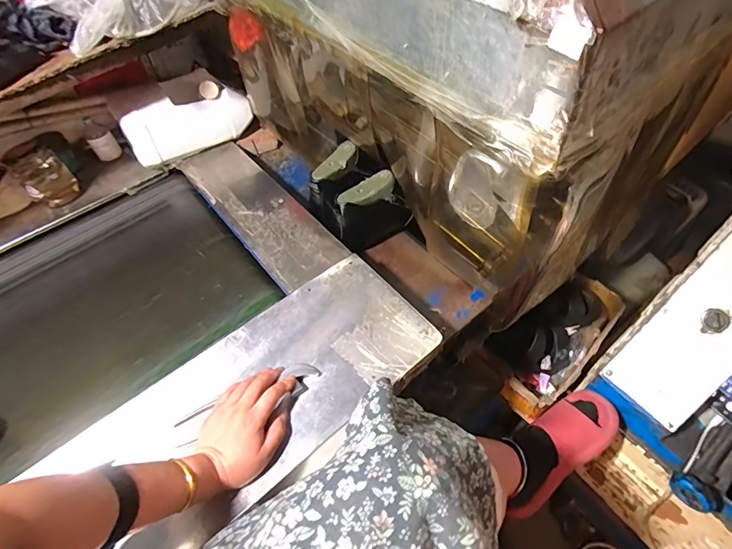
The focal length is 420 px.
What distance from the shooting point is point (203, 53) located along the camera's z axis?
3.384 ft

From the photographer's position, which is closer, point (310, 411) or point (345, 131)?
point (310, 411)

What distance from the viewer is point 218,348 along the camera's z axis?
2.140ft

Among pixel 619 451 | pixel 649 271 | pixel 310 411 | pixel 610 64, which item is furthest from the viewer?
pixel 649 271

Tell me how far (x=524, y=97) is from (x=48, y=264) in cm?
89.5

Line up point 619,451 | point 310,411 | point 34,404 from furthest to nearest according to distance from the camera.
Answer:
point 619,451
point 34,404
point 310,411

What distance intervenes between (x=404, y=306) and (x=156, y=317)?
0.417 metres

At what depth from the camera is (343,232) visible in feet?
2.632

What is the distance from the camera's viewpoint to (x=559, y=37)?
0.332m

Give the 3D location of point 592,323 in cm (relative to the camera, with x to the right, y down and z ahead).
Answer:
(58.4, 12.4, 106.6)

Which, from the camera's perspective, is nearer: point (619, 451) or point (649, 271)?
point (619, 451)

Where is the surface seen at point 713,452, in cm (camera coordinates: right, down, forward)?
(54.6, 27.8, 65.5)

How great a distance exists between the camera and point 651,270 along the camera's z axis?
1.280 m

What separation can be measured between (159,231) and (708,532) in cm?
111.5

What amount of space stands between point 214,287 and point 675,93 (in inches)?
29.92

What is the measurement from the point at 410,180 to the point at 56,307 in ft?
2.151

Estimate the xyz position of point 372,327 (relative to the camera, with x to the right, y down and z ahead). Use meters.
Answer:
(0.013, 0.079, 0.658)

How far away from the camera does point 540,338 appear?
3.363ft

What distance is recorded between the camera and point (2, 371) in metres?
0.725

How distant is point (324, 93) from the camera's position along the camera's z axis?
815mm

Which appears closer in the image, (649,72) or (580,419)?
(649,72)

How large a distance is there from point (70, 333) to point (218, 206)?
12.91 inches

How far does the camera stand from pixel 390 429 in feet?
1.379
